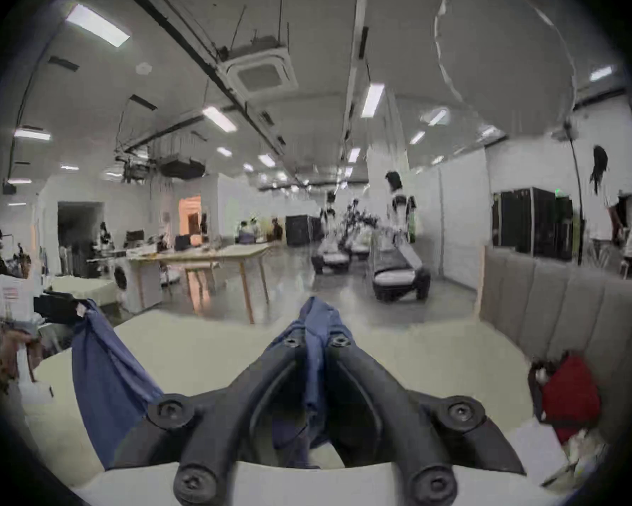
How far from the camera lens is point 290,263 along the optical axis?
17.353ft

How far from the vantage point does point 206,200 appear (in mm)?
6433

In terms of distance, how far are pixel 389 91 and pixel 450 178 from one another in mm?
4662

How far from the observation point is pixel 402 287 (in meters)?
2.125

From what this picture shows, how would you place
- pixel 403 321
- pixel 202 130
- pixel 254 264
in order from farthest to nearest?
pixel 202 130, pixel 254 264, pixel 403 321

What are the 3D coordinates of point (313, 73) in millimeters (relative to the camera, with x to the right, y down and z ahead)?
(-87, -4797, 3929)

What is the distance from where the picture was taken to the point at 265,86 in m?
2.421

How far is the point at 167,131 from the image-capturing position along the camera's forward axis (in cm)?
352.2

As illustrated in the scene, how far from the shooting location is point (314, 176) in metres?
8.673

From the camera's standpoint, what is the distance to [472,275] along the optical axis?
6.878 ft

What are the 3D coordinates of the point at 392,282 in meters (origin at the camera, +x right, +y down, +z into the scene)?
(0.864, 0.340, 2.167)

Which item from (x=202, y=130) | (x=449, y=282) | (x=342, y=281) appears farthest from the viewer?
(x=202, y=130)

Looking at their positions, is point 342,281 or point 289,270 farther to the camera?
point 289,270

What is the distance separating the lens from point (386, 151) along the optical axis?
521.2 cm

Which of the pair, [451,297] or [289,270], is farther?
[289,270]

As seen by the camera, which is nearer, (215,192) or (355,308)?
(355,308)

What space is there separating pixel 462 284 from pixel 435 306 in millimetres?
822

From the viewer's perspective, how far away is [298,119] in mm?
6507

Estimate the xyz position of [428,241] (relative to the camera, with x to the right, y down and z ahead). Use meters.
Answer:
(1.973, -0.195, 3.152)

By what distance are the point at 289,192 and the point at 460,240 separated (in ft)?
23.634

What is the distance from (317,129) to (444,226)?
681.6cm

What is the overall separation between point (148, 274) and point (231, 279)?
1.880 meters

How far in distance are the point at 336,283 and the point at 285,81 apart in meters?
3.418
